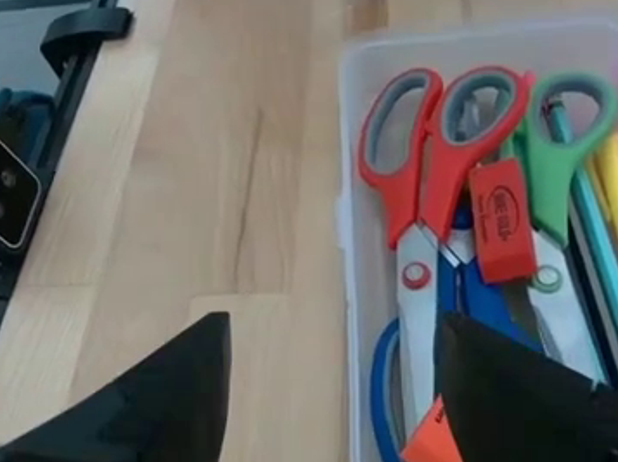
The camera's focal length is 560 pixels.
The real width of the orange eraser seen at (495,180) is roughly 2.0 centimetres.
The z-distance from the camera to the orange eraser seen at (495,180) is 22.6 centimetres.
